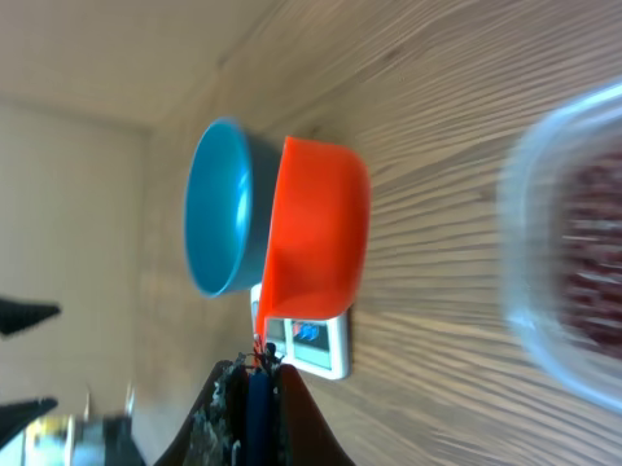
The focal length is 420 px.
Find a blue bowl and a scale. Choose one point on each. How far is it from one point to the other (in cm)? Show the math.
Blue bowl: at (233, 176), depth ≈ 46.5 cm
Scale: at (311, 341), depth ≈ 38.7 cm
Offset in the image plane ≈ 17.9 cm
Depth offset = 46.5 - 38.7 = 7.8 cm
Total distance = sqrt(offset in the image plane^2 + depth offset^2) = sqrt(17.9^2 + 7.8^2) = 19.5 cm
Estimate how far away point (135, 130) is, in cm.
108.7
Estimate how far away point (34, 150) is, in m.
0.972
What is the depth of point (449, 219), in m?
0.288
